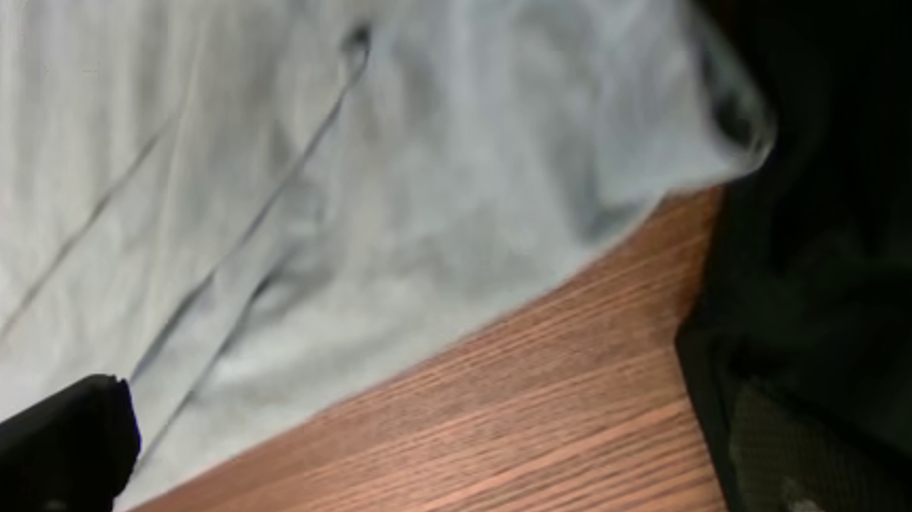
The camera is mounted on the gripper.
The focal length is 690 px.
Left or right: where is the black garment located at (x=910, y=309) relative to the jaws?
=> right
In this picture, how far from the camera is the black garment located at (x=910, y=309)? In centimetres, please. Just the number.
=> 17.2
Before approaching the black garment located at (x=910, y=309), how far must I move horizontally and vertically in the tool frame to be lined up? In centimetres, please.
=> right 12.0, down 3.5
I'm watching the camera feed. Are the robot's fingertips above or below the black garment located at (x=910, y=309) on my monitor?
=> below
